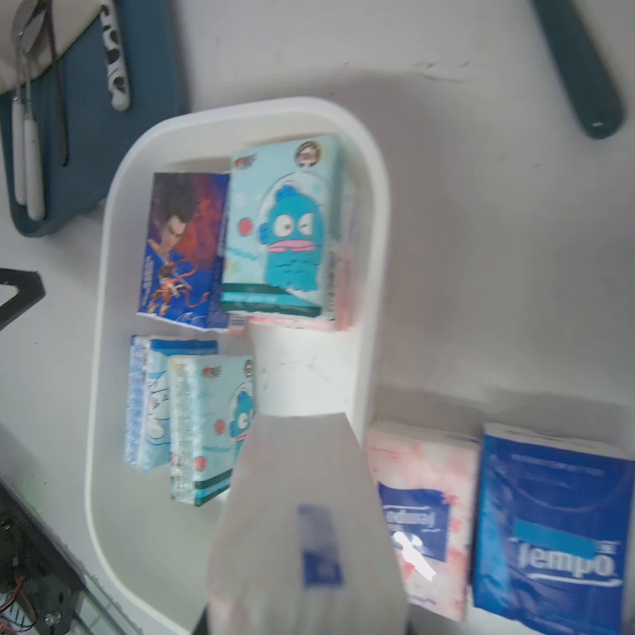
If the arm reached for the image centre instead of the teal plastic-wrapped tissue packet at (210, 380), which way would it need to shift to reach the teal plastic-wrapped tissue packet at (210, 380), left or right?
Left.

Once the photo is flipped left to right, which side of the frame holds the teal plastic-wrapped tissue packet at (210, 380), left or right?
Right.

